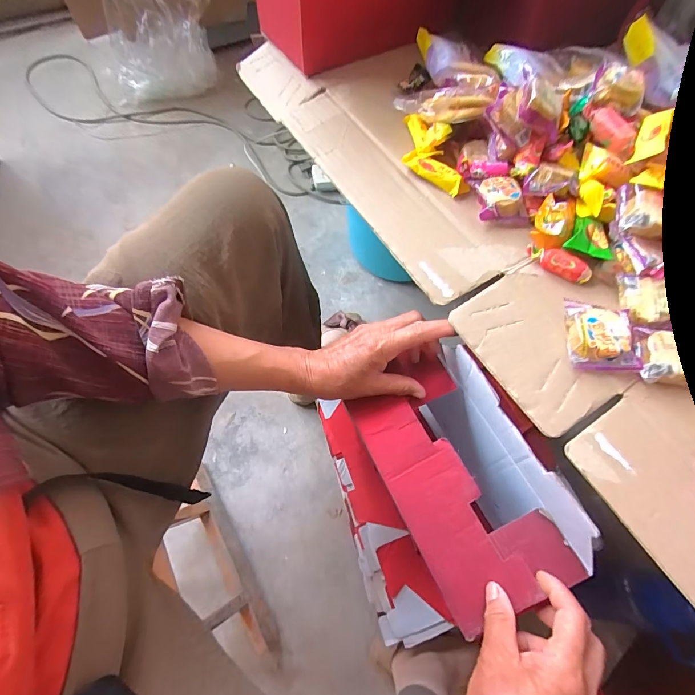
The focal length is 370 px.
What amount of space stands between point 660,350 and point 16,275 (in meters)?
0.47

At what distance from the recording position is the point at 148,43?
3.565 feet

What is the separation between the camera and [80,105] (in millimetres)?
1120

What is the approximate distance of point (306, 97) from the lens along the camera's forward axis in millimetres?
475

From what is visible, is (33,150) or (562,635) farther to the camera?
(33,150)

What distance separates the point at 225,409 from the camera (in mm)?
757

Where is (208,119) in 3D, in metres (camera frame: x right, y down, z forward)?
(-0.439, -0.721, 1.162)

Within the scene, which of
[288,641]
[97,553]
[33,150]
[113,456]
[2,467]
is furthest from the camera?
[33,150]

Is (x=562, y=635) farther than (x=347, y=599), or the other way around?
(x=347, y=599)

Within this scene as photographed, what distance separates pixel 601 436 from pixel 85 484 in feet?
1.34

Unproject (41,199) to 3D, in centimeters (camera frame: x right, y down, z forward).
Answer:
(-85.6, -41.4, 102.7)

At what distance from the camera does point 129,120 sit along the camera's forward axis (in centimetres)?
112.4

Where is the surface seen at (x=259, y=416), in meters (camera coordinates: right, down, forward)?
(-0.181, 0.143, 0.756)

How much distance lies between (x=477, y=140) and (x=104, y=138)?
119.7cm

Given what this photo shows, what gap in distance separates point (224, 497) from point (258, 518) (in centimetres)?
7.6

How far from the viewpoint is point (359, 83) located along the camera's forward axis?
478 millimetres

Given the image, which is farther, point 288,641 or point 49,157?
point 49,157

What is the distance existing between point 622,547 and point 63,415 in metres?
0.74

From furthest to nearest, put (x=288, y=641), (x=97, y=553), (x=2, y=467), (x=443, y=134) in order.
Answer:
(x=288, y=641), (x=443, y=134), (x=97, y=553), (x=2, y=467)

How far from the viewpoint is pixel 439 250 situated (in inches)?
14.47

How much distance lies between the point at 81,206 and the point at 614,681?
5.083 feet

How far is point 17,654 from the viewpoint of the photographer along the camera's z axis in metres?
0.17

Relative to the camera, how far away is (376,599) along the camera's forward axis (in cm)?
53.9
